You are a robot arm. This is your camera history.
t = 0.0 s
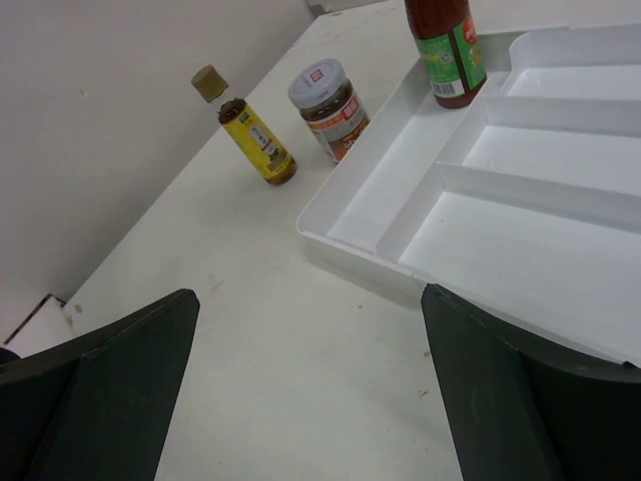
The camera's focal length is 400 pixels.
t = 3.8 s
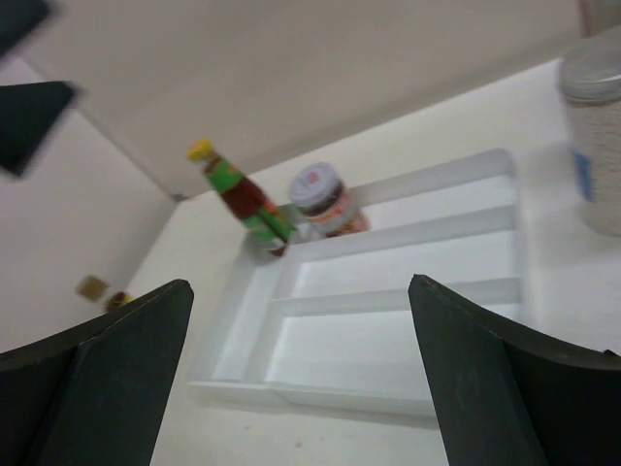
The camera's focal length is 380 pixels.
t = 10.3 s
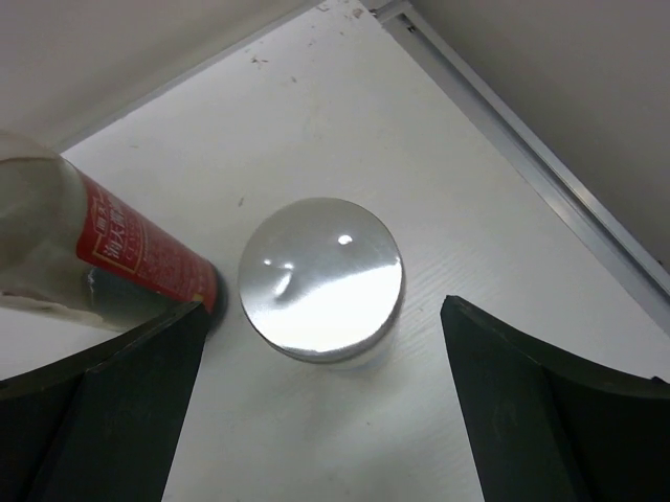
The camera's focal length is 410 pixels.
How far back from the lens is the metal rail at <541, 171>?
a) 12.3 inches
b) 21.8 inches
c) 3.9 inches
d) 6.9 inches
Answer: a
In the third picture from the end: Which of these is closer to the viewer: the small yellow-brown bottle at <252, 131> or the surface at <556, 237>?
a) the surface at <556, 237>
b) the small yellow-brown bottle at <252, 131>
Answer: a
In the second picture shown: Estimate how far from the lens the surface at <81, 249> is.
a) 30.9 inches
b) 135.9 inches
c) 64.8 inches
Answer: a
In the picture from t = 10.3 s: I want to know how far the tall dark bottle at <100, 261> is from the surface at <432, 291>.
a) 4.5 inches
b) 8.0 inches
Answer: b
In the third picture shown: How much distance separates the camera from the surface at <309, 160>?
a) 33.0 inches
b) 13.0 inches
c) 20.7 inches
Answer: b
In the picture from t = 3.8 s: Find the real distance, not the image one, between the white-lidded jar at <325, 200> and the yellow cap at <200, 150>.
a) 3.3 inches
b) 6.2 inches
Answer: b
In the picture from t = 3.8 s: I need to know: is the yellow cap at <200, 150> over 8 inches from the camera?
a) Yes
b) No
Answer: a
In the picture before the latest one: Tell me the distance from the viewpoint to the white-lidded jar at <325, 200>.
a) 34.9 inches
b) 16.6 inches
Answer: b
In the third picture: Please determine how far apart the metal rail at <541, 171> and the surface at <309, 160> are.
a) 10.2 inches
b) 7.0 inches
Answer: b
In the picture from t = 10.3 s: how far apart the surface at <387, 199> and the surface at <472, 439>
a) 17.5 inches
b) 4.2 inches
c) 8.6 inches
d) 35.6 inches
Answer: c
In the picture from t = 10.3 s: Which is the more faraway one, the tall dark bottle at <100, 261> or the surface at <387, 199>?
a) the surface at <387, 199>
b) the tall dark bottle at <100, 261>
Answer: a
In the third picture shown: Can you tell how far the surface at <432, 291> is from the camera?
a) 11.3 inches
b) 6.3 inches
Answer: a
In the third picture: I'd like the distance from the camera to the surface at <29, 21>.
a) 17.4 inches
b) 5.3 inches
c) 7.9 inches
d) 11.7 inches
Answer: d
